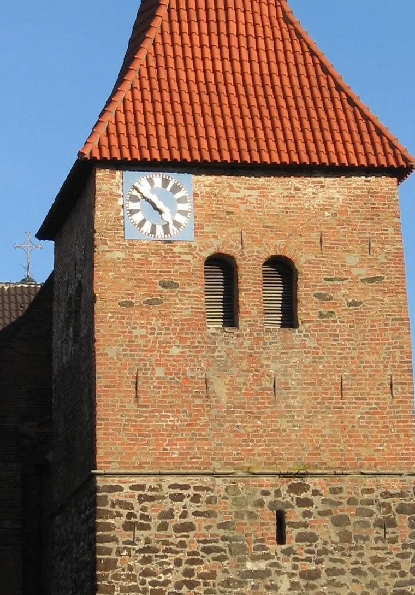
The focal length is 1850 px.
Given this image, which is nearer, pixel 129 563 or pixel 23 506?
pixel 129 563

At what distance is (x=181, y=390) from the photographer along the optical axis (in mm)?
27584

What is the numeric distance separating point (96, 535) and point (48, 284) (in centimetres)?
741

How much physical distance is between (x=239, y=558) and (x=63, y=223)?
23.8ft

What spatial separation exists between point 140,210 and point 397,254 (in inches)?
160

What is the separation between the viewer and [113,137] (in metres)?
28.4

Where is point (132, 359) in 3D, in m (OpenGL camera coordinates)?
(-1.11, -0.92, -27.58)

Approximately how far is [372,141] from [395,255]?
73.0 inches

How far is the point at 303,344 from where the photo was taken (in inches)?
1107

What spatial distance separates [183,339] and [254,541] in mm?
3183

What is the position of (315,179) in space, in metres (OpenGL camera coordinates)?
(1.69, 1.84, -28.89)

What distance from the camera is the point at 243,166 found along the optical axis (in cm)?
2858

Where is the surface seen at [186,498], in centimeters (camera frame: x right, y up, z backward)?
(-31, -293, -2707)

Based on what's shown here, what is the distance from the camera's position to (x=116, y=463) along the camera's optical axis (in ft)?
89.1

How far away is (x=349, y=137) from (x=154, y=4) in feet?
13.9

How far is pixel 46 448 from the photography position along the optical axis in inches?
1273

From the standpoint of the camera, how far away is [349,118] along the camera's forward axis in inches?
1162

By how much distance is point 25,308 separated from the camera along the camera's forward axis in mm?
43905

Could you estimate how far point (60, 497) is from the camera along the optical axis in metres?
30.2
